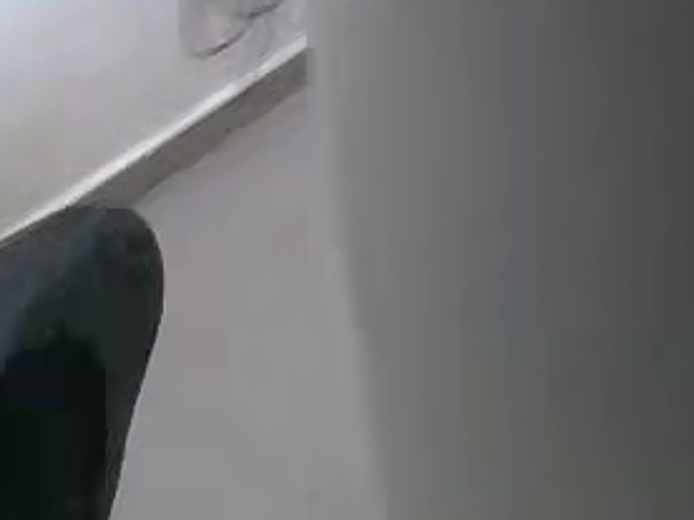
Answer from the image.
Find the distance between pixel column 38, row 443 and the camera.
about 2.9 inches
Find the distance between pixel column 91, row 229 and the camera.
about 3.7 inches
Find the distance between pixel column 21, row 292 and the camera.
about 3.2 inches
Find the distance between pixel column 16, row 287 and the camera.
about 3.2 inches
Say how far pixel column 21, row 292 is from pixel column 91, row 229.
about 0.6 inches
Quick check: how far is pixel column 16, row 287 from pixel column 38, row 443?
about 0.5 inches
